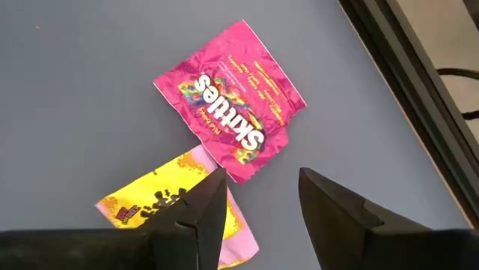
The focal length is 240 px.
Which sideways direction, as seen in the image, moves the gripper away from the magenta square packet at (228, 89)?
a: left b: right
b
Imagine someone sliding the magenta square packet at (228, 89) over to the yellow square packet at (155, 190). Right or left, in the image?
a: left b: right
a
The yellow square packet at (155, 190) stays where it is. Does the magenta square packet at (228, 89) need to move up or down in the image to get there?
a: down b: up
a
